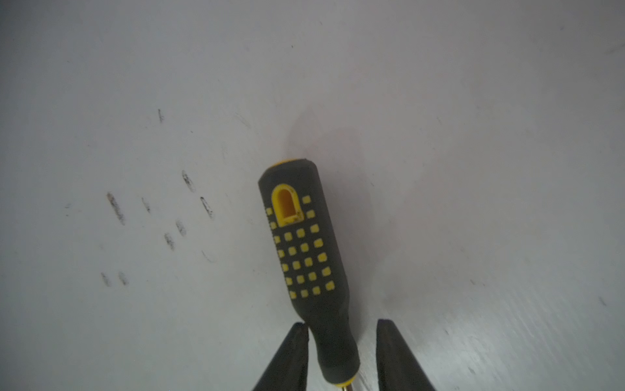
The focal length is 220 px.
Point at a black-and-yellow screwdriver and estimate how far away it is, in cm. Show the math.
Position in the image: (289, 183)
Edges: (285, 283), (343, 268)
Size in pixels = sqrt((343 - 285)^2 + (283 - 268)^2) = 60 px
Actual size: about 2.4 cm
Depth = focal length * actual size / size in pixels = 220 * 2.4 / 60 = 8.8 cm
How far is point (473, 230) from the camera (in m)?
0.103
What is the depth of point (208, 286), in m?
0.125
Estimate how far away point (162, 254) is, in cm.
13.0
